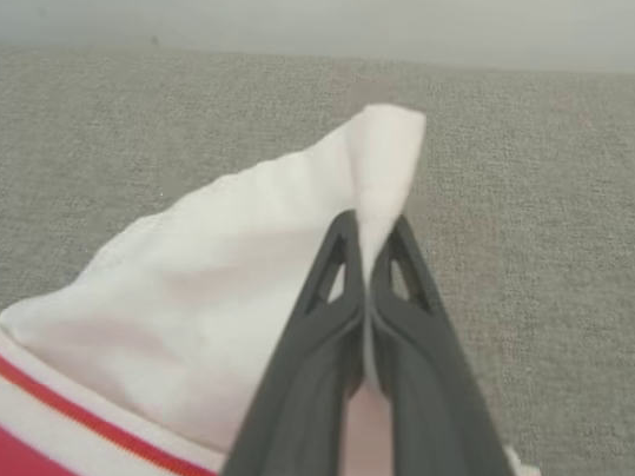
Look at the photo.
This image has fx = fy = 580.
Q1. What's the camera's distance to the spot at pixel x=619, y=154?
[1] 34.7 cm [2] 23.9 cm
A1. [2] 23.9 cm

Q2. Say the depth of the spot at pixel x=134, y=430.
[1] 15.3 cm [2] 9.7 cm
A2. [1] 15.3 cm

Q3. Which has the lower depth value, the spot at pixel x=616, y=137 or the spot at pixel x=213, y=67?
[1] the spot at pixel x=616, y=137 [2] the spot at pixel x=213, y=67
A3. [1] the spot at pixel x=616, y=137

Q4. What distance separates the spot at pixel x=213, y=67 from the spot at pixel x=619, y=14?
[1] 58.1 cm [2] 31.1 cm
A4. [2] 31.1 cm

Q5. Can you tell how far the spot at pixel x=600, y=166 is from the camera?
[1] 23.3 cm [2] 13.5 cm [3] 40.4 cm [4] 69.9 cm
A5. [1] 23.3 cm

